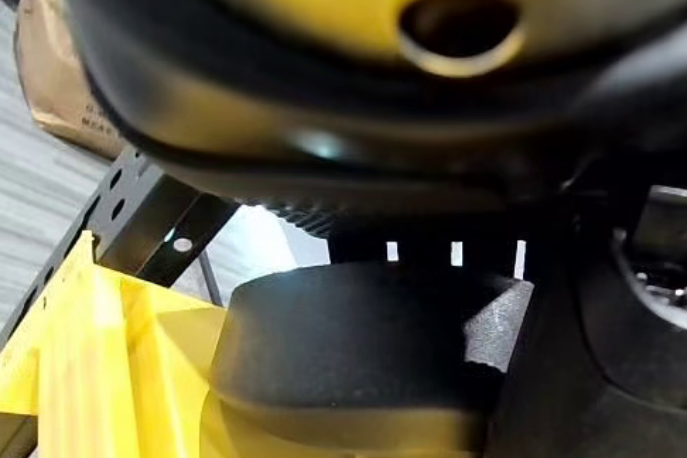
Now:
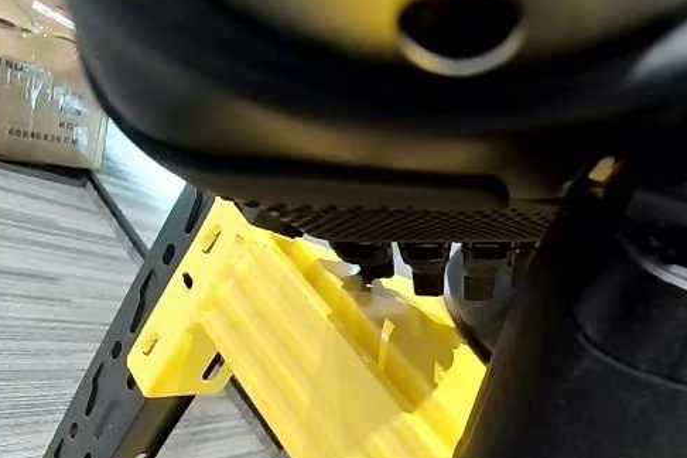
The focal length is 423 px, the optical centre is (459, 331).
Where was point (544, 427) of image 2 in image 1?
on the gripper
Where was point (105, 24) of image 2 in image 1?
on the gripper
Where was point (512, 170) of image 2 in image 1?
on the gripper
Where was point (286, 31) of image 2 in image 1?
on the gripper
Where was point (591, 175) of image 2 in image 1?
on the gripper
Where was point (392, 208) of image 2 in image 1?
on the gripper
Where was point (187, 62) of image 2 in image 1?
on the gripper
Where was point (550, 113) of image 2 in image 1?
on the gripper
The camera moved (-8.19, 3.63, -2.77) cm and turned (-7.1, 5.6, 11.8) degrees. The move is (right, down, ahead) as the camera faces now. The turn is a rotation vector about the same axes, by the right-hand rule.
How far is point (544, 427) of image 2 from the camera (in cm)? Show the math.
In image 1: it moves with the camera, so can't triangulate
Depth by eye: about 6.0 cm
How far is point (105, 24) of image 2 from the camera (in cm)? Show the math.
In image 1: it moves with the camera, so can't triangulate
Depth by eye: about 4.2 cm
